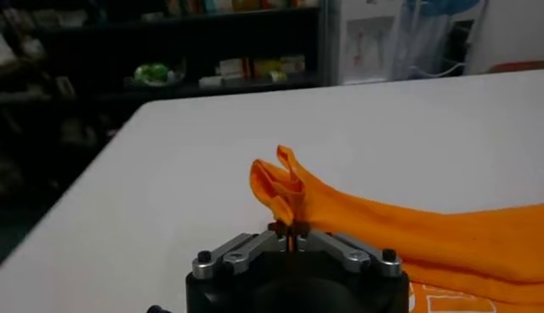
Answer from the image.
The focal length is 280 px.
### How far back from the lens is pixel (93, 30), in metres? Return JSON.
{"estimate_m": 1.444}

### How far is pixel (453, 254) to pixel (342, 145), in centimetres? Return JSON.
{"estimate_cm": 24.1}

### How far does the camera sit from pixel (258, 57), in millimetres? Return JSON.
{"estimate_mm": 1755}

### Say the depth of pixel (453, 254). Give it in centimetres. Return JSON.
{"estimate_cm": 25.8}

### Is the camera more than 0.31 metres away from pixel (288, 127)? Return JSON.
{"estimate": true}

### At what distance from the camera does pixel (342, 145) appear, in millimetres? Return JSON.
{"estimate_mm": 464}

